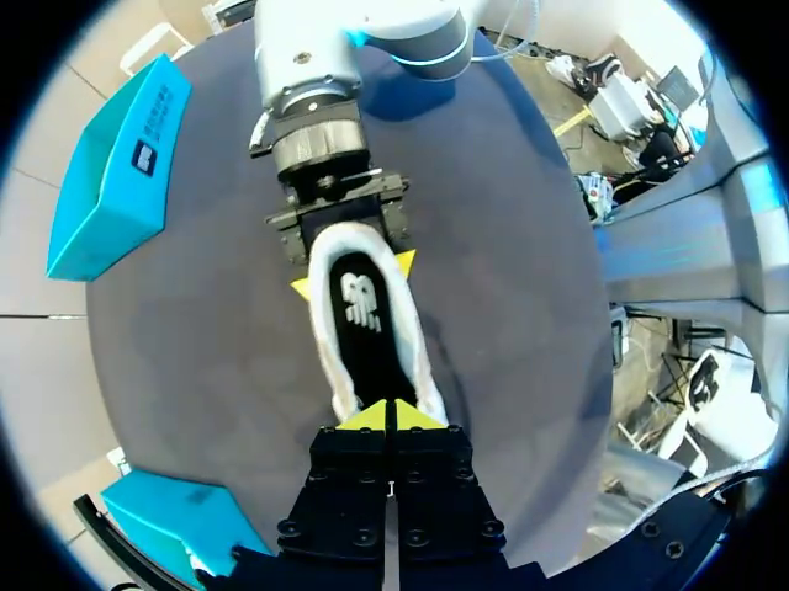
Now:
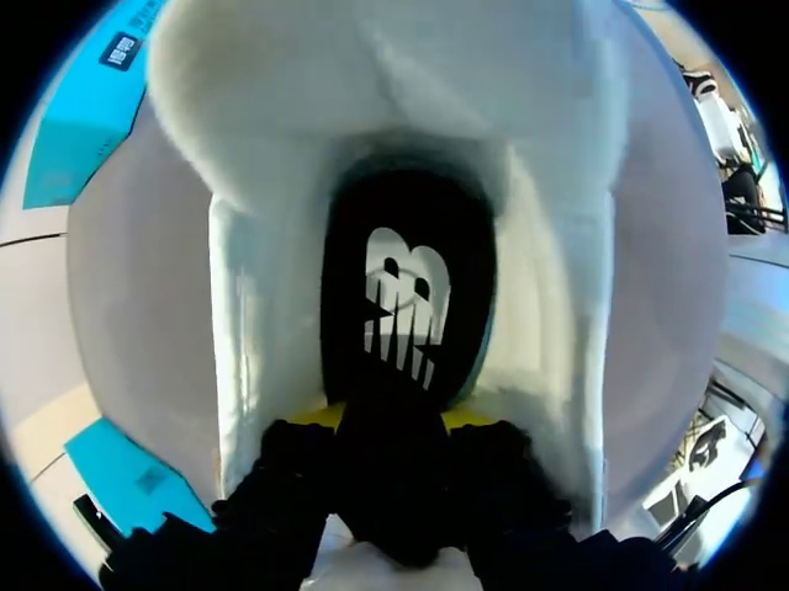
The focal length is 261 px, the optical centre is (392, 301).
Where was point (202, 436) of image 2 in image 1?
[252, 428]
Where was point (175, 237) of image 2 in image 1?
[231, 297]
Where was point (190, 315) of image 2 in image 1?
[247, 340]
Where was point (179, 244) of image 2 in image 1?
[235, 301]
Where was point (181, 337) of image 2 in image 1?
[240, 356]
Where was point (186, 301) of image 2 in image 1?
[244, 332]
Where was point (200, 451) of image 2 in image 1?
[248, 445]
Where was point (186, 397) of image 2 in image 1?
[241, 399]
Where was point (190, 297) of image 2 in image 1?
[247, 329]
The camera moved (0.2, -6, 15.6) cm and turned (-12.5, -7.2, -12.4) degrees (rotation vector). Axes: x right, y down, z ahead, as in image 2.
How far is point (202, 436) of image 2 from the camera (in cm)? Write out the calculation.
Match in image 1: (252, 428)
Lens distortion: too large to triangulate
Estimated depth ≈ 16.4 cm
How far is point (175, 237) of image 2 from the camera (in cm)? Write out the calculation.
Match in image 1: (231, 297)
Lens distortion: too large to triangulate
Estimated depth ≈ 13.1 cm
